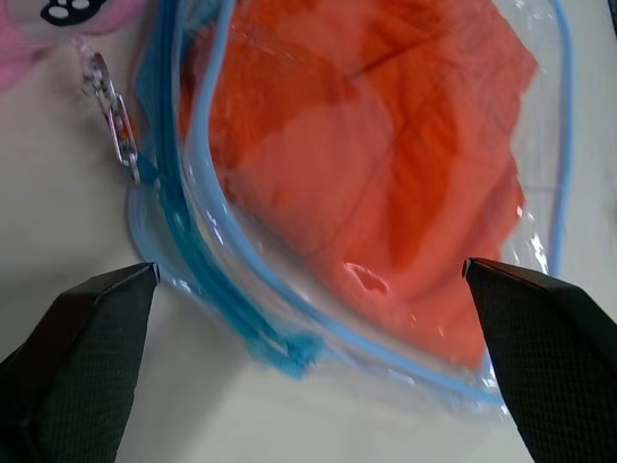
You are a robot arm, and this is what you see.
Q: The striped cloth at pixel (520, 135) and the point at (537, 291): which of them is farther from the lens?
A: The camera can't see the striped cloth from here.
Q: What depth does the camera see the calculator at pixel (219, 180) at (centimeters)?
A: I don't see a calculator.
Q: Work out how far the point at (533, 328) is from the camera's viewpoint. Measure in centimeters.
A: 7.7 centimetres.
